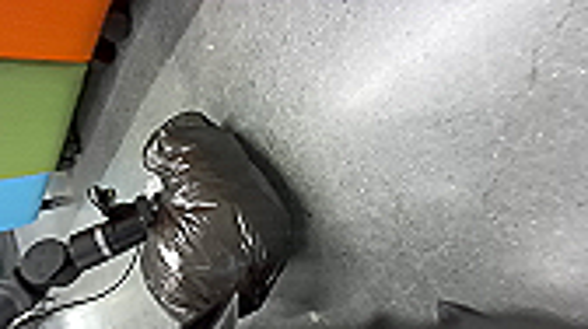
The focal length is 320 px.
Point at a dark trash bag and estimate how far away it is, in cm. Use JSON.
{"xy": [215, 253], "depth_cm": 41.8}
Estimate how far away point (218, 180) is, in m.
0.434
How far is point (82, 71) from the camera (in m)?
0.764
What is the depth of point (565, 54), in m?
0.272
